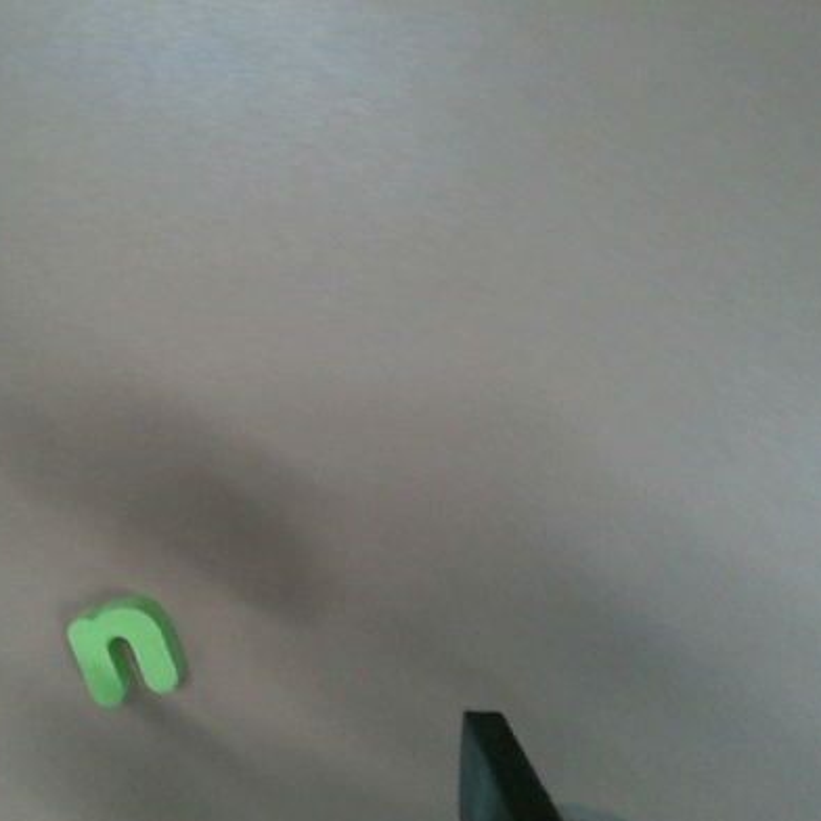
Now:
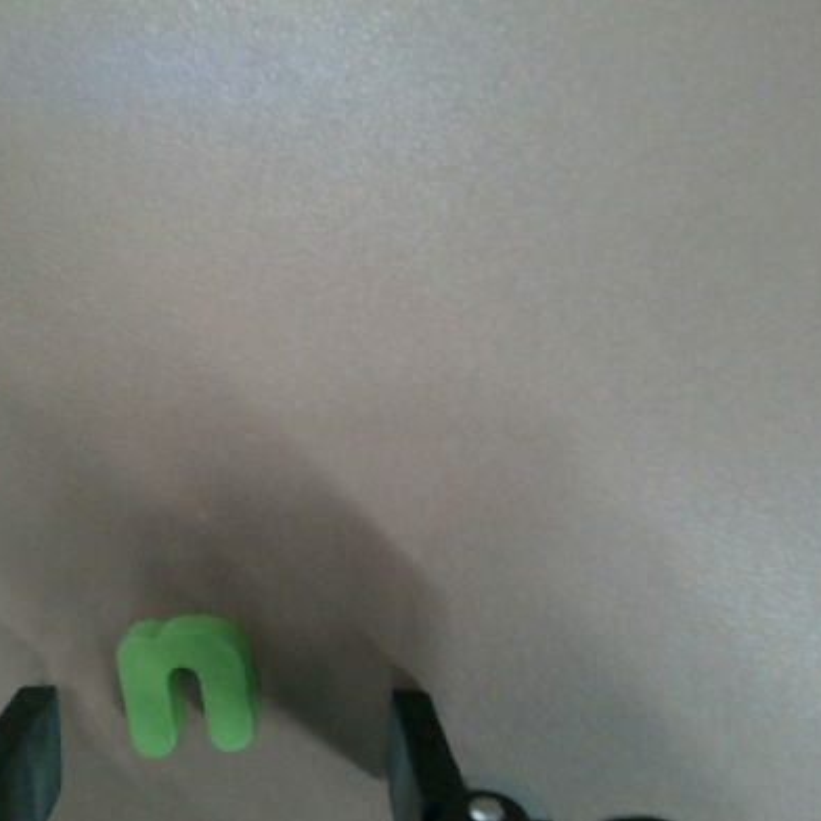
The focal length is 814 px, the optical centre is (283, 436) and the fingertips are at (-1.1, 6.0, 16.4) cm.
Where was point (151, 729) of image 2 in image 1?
[104, 686]
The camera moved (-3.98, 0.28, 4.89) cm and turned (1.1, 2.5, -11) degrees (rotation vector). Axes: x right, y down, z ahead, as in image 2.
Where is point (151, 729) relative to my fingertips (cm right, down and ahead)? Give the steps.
In image 1: (104, 686)
Lens distortion: small
Without the rotation = (104, 686) rotated by (-1.1, -2.5, 11) degrees = (18, 663)
Parallax in x = 18 - 151 = -133 px
Pixels from centre = 18 - 283 = -265 px
Depth = (focal length * move right - pixels from centre * move ahead) / parallax = (814 * (-3.98) - (-265) * 4.89) / (-133) = (-3239.72 - (-1295.85)) / (-133) = -1943.87 / (-133) = 14.6 cm
Right of the camera = (x - centre x) * depth / focal length = (151 - 283) * 14.6 / 814 = -2.4 cm
Down from the camera = (y - centre y) * depth / focal length = (729 - 436) * 14.6 / 814 = 5.3 cm
From the fingertips = (right, down, depth) - fingertips = (-2.4, 5.3, 14.6) - (-1.1, 6.0, 16.4) = (-1.3, -0.7, -1.8) cm
If I closed now, would that point be between the fingertips? yes
